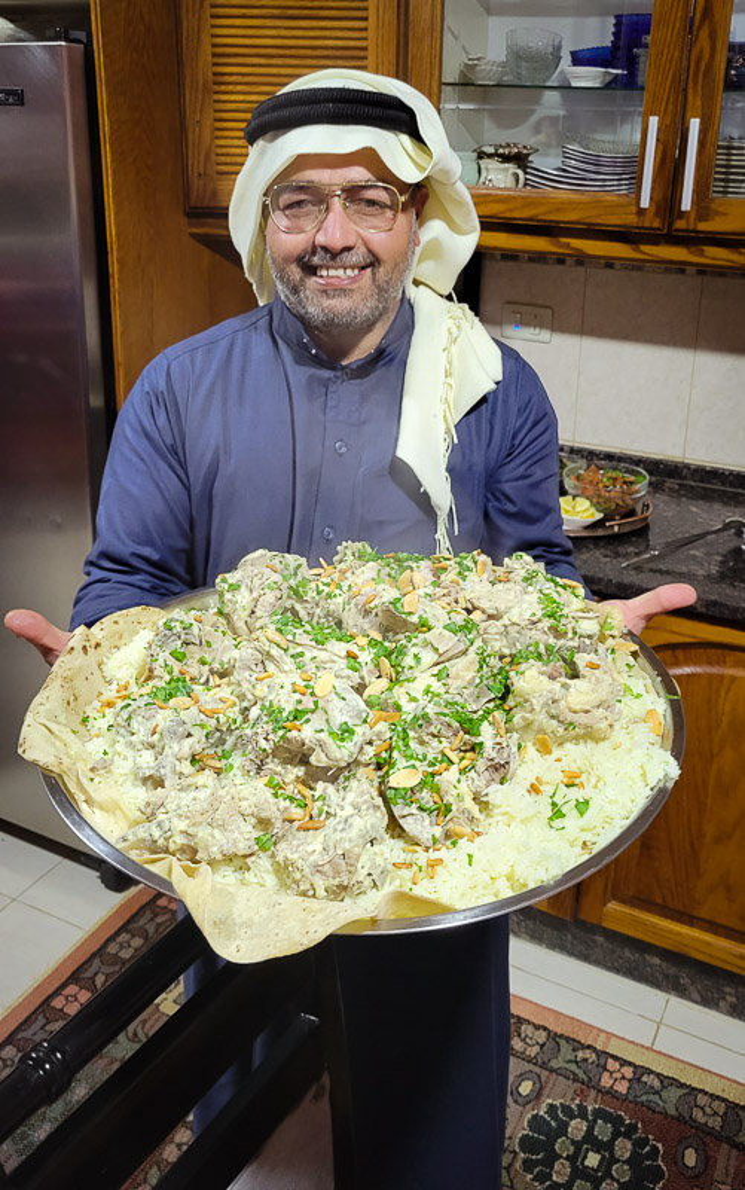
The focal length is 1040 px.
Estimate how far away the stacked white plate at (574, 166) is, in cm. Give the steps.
Edge pixels: (526, 166), (637, 170)
Actual size ~ 24.6 cm
Size in the image = sqrt((637 - 526)**2 + (170 - 166)**2) = 111 px
Depth = focal length * actual size / size in the image = 1040 * 24.6 / 111 = 230.5 cm
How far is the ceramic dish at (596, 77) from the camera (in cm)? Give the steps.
Edge pixels: (562, 71), (622, 74)
Actual size ~ 13.1 cm
Size in the image = sqrt((622 - 562)**2 + (74 - 71)**2) = 60 px
Depth = focal length * actual size / size in the image = 1040 * 13.1 / 60 = 227.1 cm
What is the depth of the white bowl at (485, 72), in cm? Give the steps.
Edge pixels: (460, 69), (504, 72)
Actual size ~ 10.3 cm
Size in the image = sqrt((504 - 460)**2 + (72 - 69)**2) = 44 px
Depth = focal length * actual size / size in the image = 1040 * 10.3 / 44 = 243.5 cm
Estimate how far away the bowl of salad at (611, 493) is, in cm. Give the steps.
Edge pixels: (562, 482), (647, 493)
Actual size ~ 20.7 cm
Size in the image = sqrt((647 - 562)**2 + (493 - 482)**2) = 86 px
Depth = focal length * actual size / size in the image = 1040 * 20.7 / 86 = 250.3 cm
